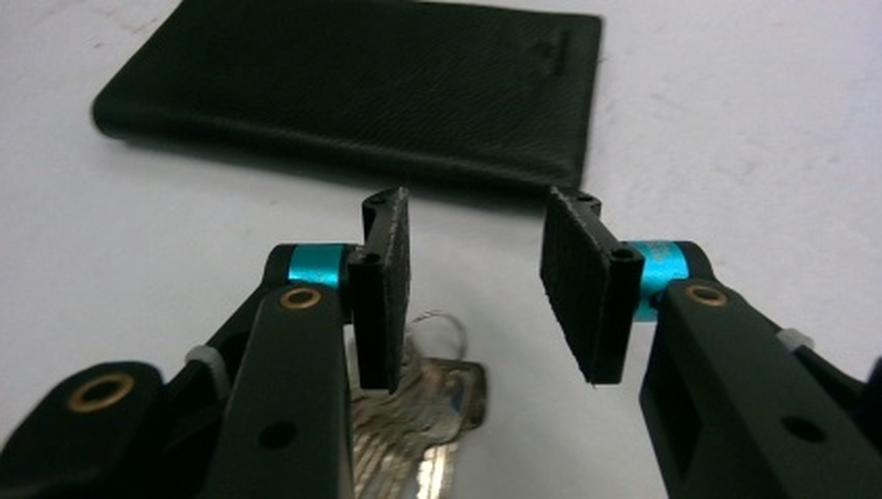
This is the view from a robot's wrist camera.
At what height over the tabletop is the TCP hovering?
I'd estimate 3.4 centimeters.

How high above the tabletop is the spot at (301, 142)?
It's 1.6 centimeters up.

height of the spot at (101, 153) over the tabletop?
It's 0.0 centimeters up.

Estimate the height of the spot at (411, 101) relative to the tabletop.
Its height is 1.8 centimeters.

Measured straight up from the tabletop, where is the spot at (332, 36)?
It's 1.8 centimeters up.

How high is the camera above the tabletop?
It's 13.6 centimeters up.

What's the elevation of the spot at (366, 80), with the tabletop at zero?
Its height is 1.8 centimeters.

